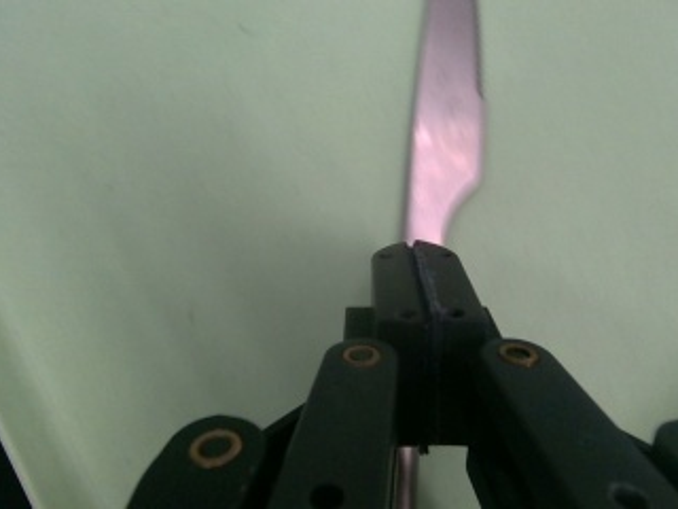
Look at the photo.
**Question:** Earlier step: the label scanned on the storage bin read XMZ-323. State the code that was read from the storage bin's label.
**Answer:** The storage bin's label read XMZ-323.

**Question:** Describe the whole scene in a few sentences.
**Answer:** A black gripper with brass-coloured rings at its joints reaches in from the bottom of the view, its jaws closed on a metal knife. The knife's blade extends toward the top of the picture and has a pinkish sheen. The pale greenish surface behind it is otherwise mostly bare, with a dark area at the lower left corner.

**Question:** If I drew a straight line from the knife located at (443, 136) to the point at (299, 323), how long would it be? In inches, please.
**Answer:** 2.8

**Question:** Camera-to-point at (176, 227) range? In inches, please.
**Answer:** 5.8

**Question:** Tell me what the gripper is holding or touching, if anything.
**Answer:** The gripper is holding a metal knife.

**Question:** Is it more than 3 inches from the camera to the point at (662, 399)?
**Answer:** yes

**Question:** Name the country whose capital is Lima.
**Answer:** Lima is the capital of Peru.

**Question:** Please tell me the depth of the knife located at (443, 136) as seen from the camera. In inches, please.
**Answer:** 5.3

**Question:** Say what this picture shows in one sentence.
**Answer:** A black robotic gripper is closed around a shiny metal knife over a pale greenish surface.

